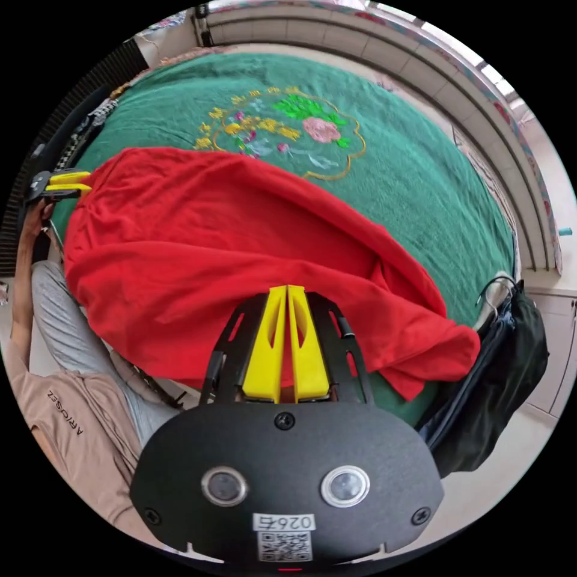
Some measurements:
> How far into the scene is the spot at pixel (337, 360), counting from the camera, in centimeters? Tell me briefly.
About 7.0 centimetres.
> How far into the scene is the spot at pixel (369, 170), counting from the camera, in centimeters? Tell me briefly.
About 22.6 centimetres.
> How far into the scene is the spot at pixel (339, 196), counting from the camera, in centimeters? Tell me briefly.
About 22.6 centimetres.
